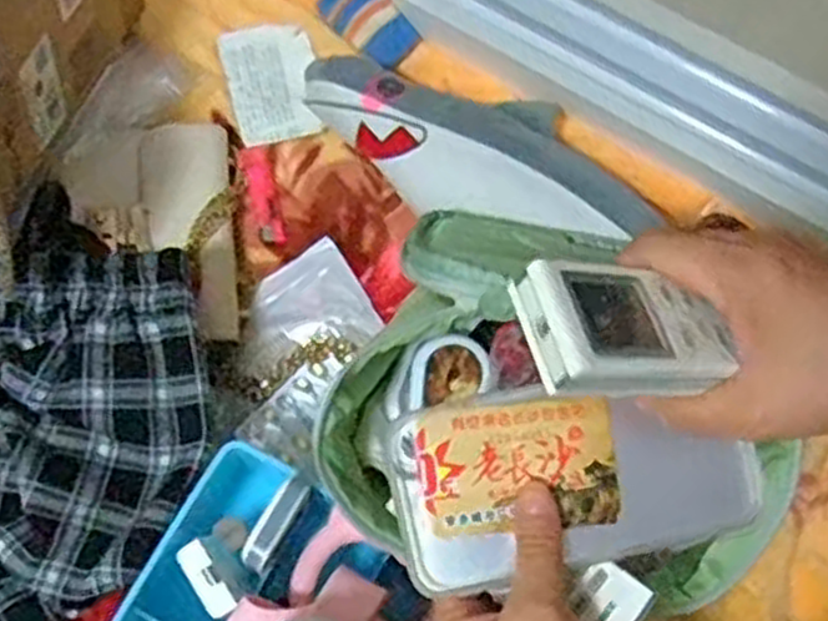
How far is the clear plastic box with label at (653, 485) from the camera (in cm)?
40.0
